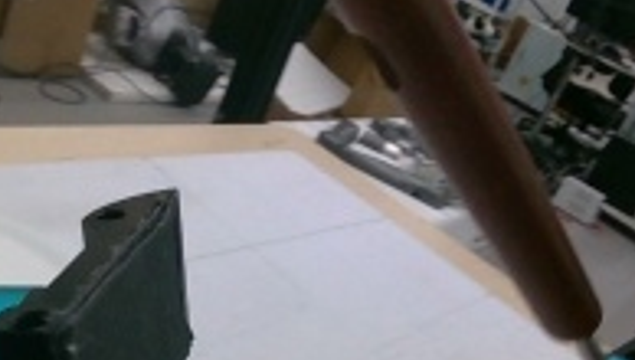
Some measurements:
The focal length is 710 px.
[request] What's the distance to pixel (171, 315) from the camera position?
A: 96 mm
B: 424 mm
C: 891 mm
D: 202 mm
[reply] A
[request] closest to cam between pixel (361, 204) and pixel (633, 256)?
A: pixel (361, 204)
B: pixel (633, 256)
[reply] A
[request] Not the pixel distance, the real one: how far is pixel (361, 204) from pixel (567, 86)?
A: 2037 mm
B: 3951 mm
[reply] B
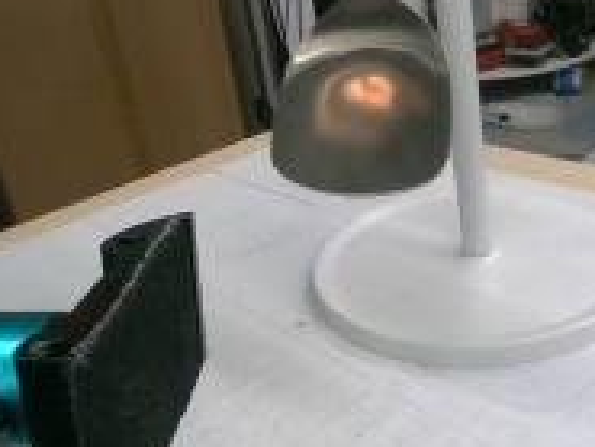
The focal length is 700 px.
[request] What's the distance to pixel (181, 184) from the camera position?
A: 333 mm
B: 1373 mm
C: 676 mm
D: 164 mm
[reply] C
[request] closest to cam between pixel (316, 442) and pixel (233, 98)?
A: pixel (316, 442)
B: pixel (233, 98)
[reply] A
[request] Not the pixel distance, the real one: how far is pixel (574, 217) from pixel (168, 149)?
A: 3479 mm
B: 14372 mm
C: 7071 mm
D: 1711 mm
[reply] D
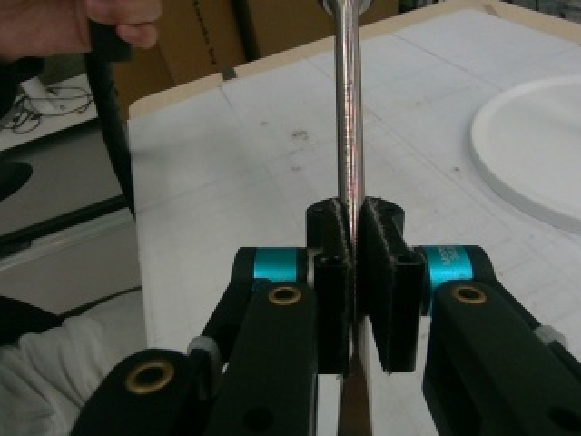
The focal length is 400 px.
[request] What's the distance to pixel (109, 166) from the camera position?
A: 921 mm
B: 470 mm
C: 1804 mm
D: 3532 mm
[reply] C
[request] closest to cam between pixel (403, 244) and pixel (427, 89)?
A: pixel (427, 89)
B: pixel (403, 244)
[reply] B
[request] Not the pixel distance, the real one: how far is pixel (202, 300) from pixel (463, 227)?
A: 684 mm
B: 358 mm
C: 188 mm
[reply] C
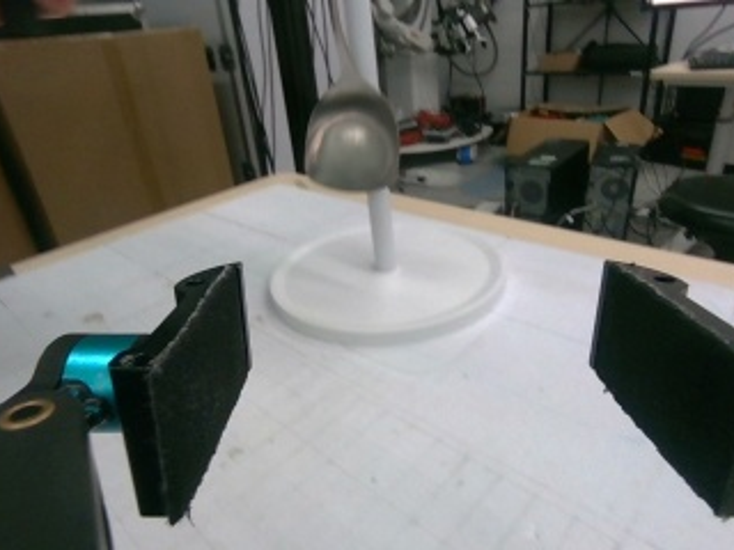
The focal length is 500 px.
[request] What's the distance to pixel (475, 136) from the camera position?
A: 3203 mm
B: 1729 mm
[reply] A
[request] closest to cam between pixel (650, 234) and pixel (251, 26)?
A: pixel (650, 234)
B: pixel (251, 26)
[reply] B
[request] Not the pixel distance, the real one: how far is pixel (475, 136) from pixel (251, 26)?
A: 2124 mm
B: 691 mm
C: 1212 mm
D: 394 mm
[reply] A
